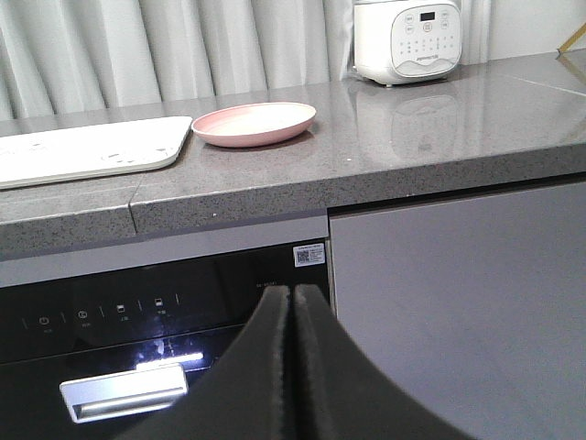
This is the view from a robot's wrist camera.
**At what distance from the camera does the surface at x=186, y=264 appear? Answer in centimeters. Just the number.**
57.4

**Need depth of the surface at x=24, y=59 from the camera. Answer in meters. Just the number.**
1.029

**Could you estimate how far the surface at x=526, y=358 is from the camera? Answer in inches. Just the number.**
27.8

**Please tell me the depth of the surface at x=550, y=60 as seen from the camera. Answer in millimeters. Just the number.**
1052

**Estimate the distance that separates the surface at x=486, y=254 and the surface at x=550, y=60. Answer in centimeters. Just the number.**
67.9

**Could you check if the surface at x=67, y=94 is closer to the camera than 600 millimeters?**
nope

